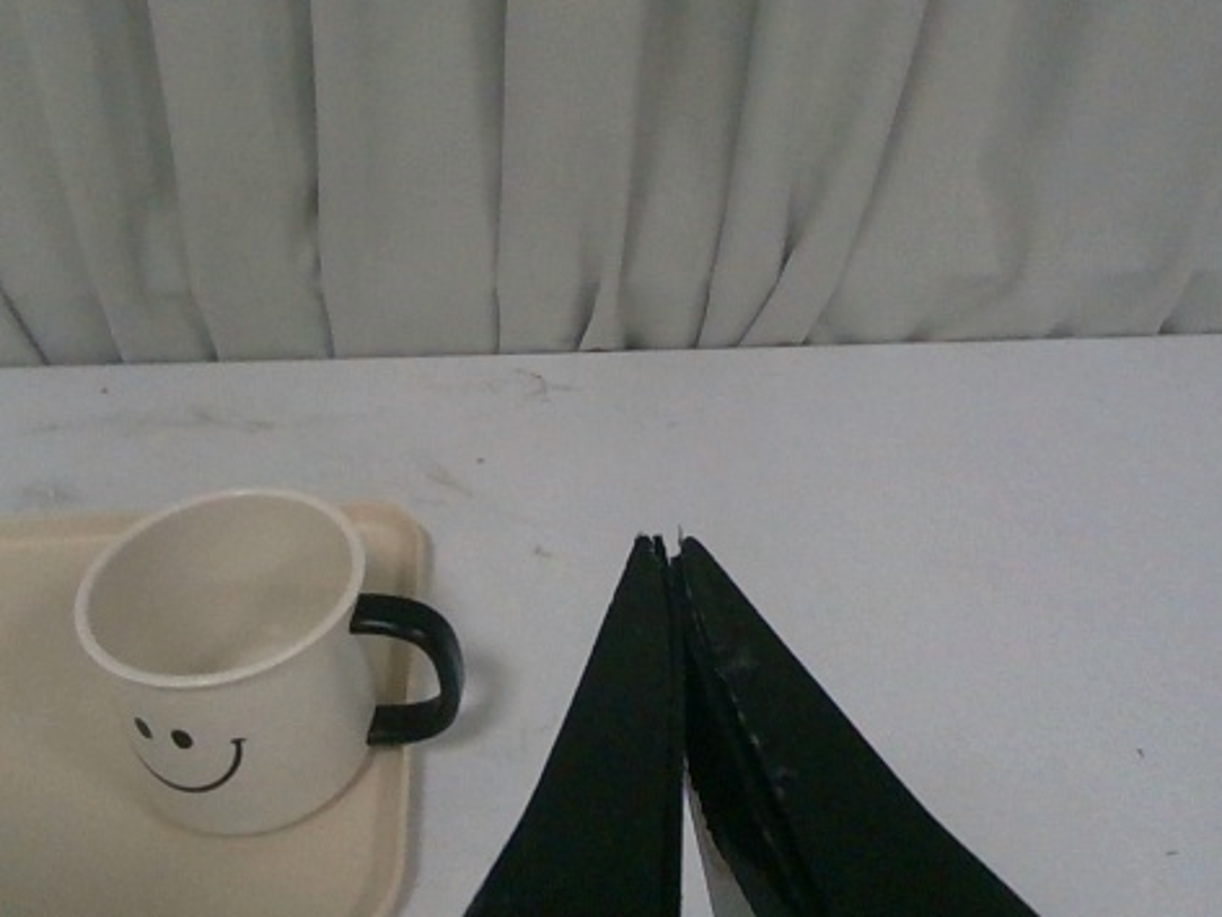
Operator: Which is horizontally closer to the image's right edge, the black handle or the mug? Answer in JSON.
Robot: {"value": "the black handle"}
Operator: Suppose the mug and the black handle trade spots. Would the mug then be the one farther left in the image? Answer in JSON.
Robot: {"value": "no"}
